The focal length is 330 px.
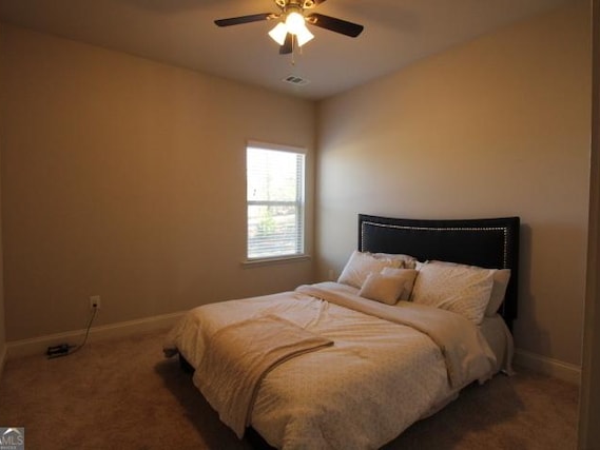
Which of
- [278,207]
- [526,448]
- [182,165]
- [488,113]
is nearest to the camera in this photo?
[526,448]

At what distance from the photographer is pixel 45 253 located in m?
2.85

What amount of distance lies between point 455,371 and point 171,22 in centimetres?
323

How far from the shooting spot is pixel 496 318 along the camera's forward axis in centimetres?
256

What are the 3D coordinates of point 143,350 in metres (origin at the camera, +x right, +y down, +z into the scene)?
(-1.40, 1.12, 2.92)

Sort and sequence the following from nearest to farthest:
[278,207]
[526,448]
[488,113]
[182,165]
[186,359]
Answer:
[526,448] < [186,359] < [488,113] < [182,165] < [278,207]

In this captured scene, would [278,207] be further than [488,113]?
Yes

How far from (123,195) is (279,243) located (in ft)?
6.35

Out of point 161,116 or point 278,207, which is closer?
point 161,116

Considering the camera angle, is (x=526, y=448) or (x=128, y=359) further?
(x=128, y=359)

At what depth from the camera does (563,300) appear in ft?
8.23

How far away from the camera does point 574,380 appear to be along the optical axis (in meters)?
2.45

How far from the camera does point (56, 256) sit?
2.90 metres

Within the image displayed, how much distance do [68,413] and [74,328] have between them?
118 centimetres

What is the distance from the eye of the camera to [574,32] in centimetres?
240

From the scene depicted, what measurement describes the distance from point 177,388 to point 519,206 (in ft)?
9.77

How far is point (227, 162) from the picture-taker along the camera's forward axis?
3795 mm

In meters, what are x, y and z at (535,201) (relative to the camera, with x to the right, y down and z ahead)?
(1.84, -0.18, 2.62)

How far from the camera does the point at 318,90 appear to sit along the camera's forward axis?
4.10 m

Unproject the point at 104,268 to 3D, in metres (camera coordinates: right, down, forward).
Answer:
(-1.88, 0.42, 3.14)

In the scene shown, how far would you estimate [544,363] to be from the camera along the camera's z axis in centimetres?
260

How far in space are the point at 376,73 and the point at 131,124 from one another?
261 centimetres

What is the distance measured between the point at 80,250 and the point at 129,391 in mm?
1444
